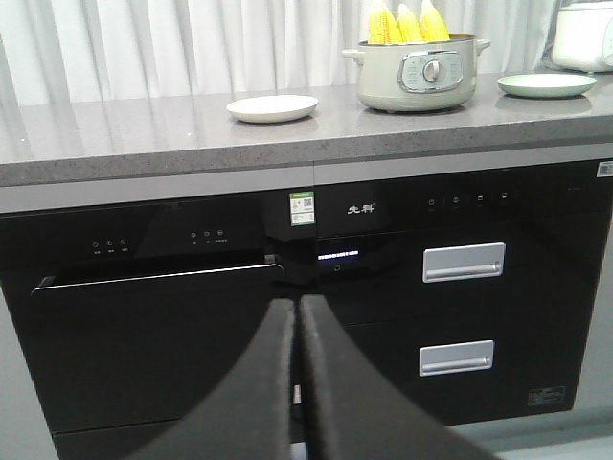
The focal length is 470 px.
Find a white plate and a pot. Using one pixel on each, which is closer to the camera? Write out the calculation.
White plate: pixel (534, 85), depth ≈ 99.6 cm
Pot: pixel (407, 77), depth ≈ 90.0 cm
Compare the depths: 90.0 < 99.6
Answer: pot
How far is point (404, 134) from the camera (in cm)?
83.1
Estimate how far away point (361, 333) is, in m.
1.002
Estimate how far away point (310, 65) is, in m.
1.408
